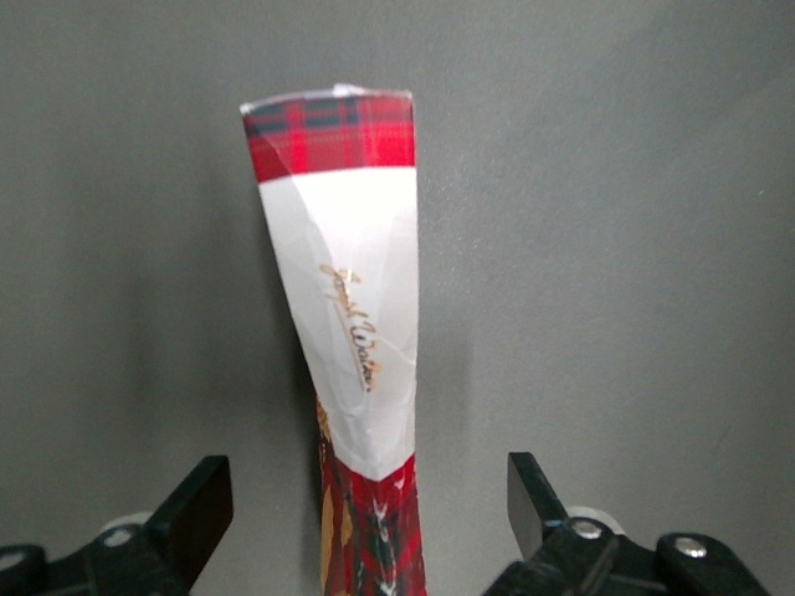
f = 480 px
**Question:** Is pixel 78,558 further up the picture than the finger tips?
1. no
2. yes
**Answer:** 1

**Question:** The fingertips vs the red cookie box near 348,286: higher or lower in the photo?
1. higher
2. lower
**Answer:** 2

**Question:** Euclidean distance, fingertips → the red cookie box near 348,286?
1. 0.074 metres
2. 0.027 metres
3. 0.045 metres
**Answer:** 1

